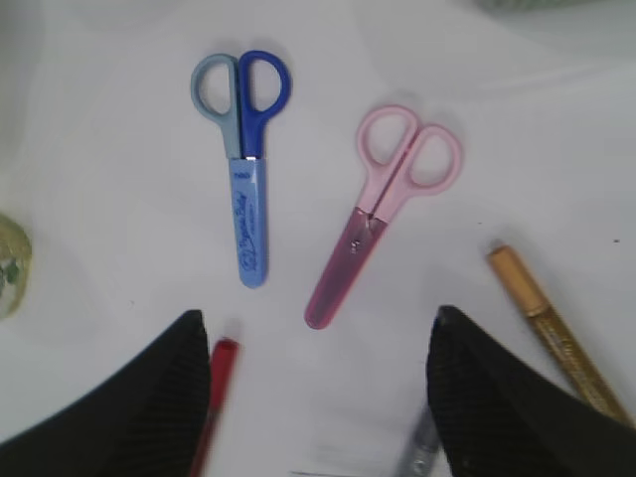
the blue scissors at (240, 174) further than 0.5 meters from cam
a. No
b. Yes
a
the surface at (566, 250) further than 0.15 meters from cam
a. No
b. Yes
b
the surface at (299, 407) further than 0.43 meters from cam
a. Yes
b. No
b
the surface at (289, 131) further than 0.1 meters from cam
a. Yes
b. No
a
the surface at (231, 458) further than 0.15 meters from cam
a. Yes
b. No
a
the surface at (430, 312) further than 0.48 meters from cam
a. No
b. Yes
a
